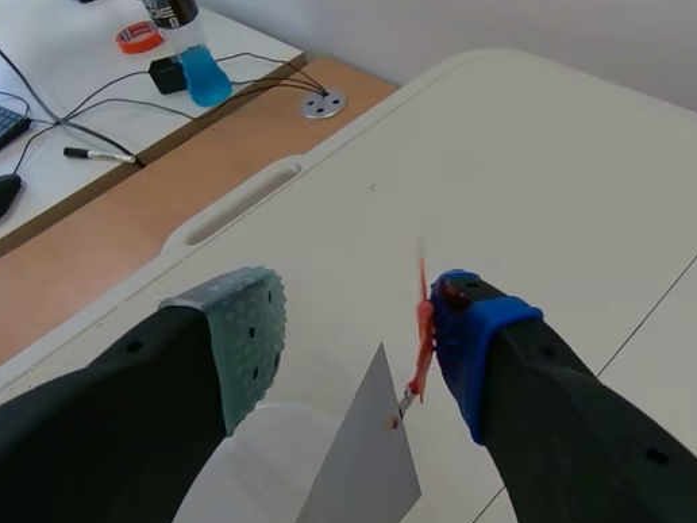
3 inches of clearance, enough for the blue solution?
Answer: Yes.
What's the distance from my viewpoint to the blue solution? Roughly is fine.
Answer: Maybe 34 inches.
